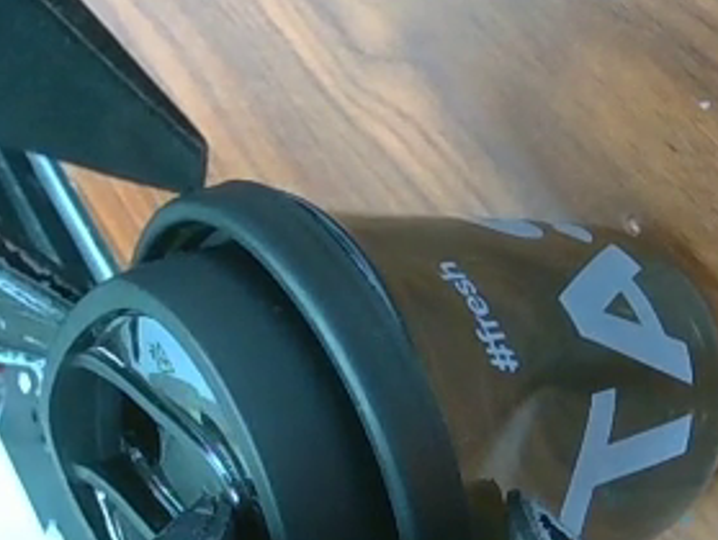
Under 10 in from the camera, the lid at 315,502? Yes or no?
yes
Given pixel 413,299 and pixel 690,520, return the one closer to the camera.
Pixel 413,299 is the nearer one.
In three-dimensional space, how far apart are pixel 413,299 and the lid at 315,502? [inches]
roughly 1.2 in
Tell me whether pixel 626,322 is closer to the camera than pixel 258,291. Yes or no?
no
Which sits closer to the camera, pixel 405,533 or pixel 81,81, in this frame?
Pixel 405,533 is closer.
